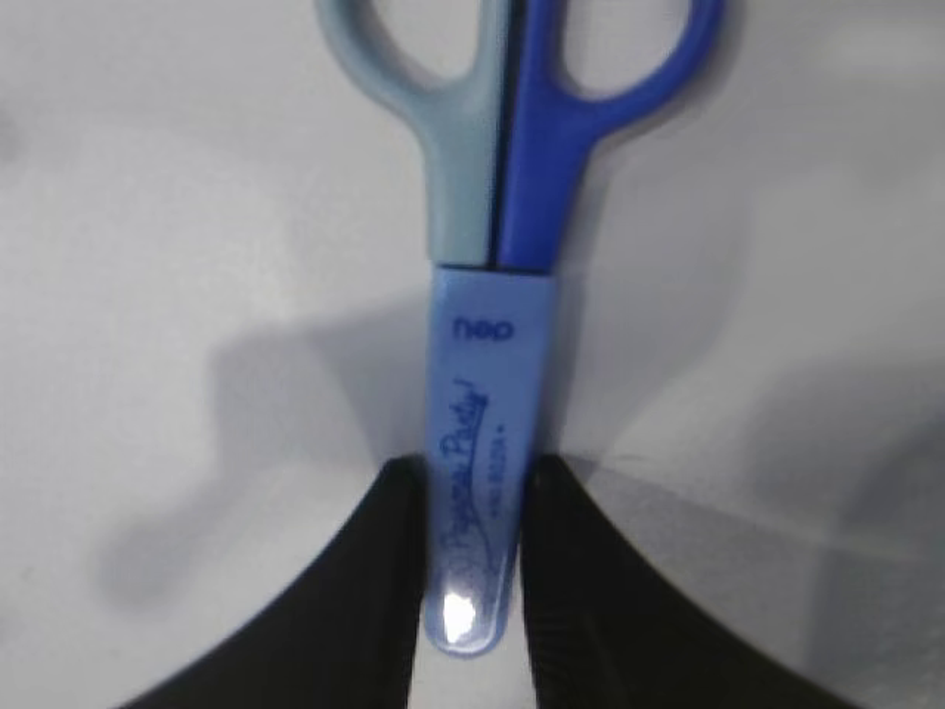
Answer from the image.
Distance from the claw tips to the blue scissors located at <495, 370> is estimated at 2.6 cm.
